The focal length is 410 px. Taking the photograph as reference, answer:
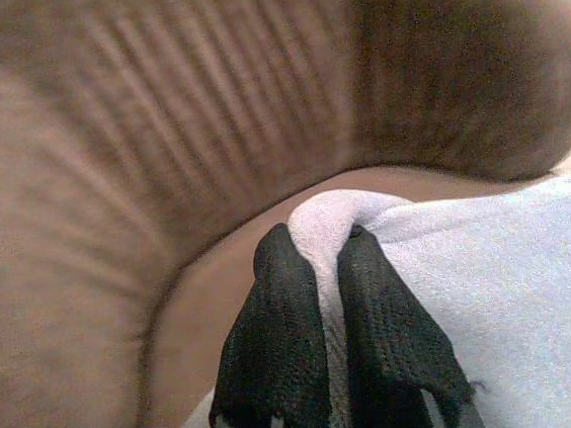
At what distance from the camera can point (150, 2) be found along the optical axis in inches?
19.53

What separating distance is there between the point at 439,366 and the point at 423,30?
0.59m

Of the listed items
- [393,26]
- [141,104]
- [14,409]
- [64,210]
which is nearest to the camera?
[14,409]

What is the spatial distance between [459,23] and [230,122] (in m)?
0.32

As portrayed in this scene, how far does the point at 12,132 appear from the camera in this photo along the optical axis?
16.00 inches

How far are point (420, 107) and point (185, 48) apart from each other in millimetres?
339

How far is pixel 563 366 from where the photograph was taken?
0.279 ft

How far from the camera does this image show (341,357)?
0.229 feet

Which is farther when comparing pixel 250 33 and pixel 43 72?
pixel 250 33

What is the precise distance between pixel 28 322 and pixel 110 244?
0.434ft

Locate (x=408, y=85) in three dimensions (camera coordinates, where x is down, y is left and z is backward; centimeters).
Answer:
(-18.4, -17.7, -60.0)

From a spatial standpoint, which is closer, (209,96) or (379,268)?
(379,268)

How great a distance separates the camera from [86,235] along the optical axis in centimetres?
44.1

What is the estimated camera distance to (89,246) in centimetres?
44.2

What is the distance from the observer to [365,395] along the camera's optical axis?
62 millimetres

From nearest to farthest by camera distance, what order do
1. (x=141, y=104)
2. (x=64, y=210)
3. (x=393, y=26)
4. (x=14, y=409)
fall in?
(x=14, y=409)
(x=64, y=210)
(x=141, y=104)
(x=393, y=26)

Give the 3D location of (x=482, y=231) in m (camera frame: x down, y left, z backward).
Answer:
(0.005, -0.052, -0.111)

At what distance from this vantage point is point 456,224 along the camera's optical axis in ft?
0.36

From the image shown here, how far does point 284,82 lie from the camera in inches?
22.87

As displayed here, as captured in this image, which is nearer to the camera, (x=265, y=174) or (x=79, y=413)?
(x=79, y=413)

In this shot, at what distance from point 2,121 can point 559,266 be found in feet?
1.52

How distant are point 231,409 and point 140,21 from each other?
52.7 centimetres

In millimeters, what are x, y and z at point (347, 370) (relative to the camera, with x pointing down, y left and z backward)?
(26, -10, -68)
